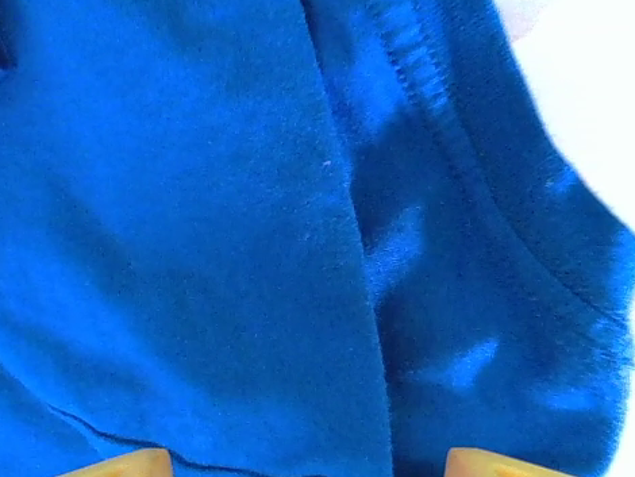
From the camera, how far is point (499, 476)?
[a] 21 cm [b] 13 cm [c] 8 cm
c
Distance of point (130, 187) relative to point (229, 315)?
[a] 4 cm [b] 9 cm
a
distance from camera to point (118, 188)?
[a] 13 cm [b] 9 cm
a
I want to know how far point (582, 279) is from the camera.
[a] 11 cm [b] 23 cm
a
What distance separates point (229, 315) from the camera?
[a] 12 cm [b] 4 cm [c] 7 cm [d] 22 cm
a
